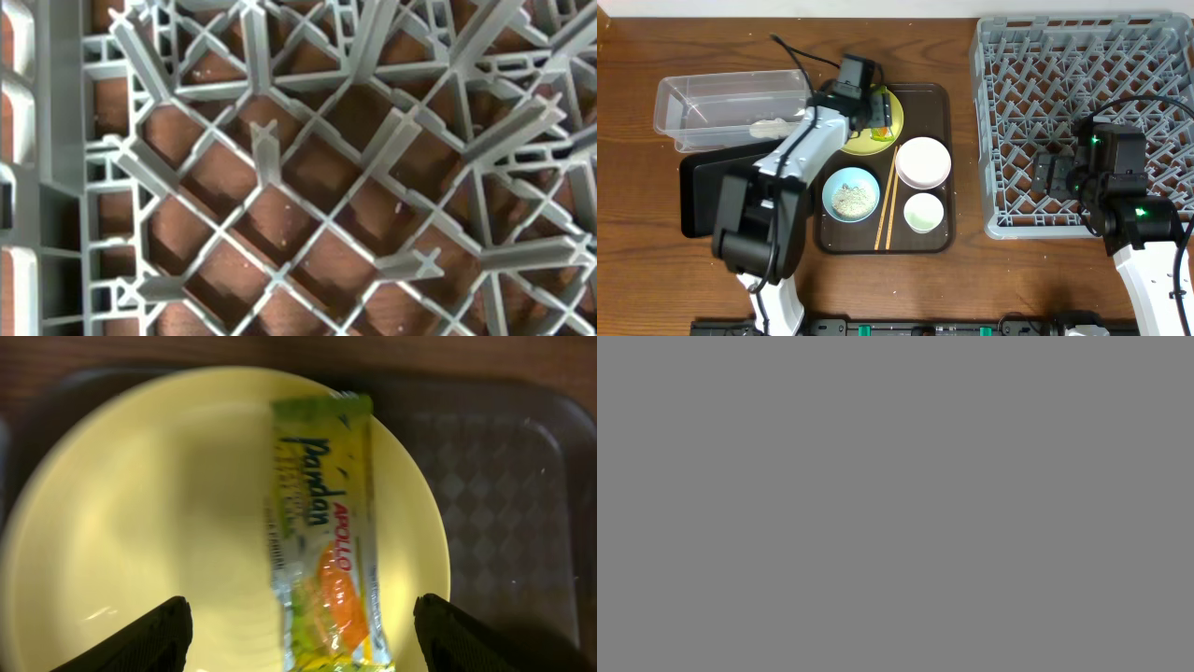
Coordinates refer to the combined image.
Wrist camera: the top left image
Prompt: How do the spot at (584, 110) and the grey dishwasher rack @ (267, 159) compare, which is closer to the camera?
Response: Looking at the spot at (584, 110) and the grey dishwasher rack @ (267, 159), what sits nearer the lens is the grey dishwasher rack @ (267, 159).

Prompt: What's the range from the camera to the spot at (297, 233)? A rough figure will do.
Response: From the lens, the spot at (297, 233) is about 280 millimeters away.

Prompt: In three-dimensional space, how far apart are the spot at (594, 73) and the spot at (275, 260)? A rough figure will do.
Response: Measured point to point, the spot at (594, 73) and the spot at (275, 260) are 194 millimeters apart.

Prompt: What depth does the camera see the spot at (594, 73) at? A rough figure will do.
Response: The spot at (594, 73) appears at a camera distance of 292 millimeters.

Prompt: Can you measure the grey dishwasher rack @ (267, 159) to the spot at (178, 12)? A rough figure will do.
Response: In the real scene, the grey dishwasher rack @ (267, 159) and the spot at (178, 12) are separated by 123 millimeters, point to point.

Prompt: If I'm looking through this camera, how far away is the spot at (275, 260)? A rough figure will do.
Response: From the viewpoint of this photo, the spot at (275, 260) is 277 millimeters away.

Prompt: camera to the spot at (178, 12) distance pls
A rough figure will do.
Response: As far as I can tell, the spot at (178, 12) is 294 millimeters from the camera.

